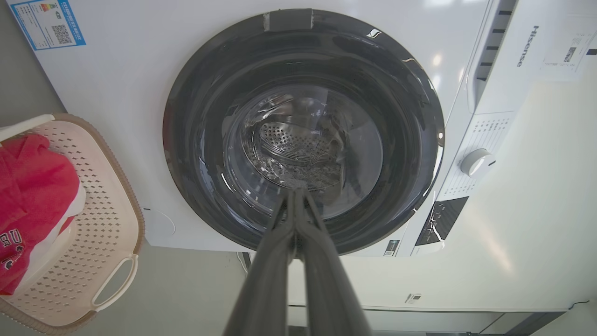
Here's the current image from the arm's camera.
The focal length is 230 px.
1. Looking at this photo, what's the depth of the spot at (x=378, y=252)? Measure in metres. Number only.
0.58
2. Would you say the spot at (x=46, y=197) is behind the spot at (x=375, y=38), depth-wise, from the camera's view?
yes
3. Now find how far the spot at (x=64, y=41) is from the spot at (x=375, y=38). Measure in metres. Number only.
0.48
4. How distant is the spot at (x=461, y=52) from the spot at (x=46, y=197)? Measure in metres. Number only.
0.66
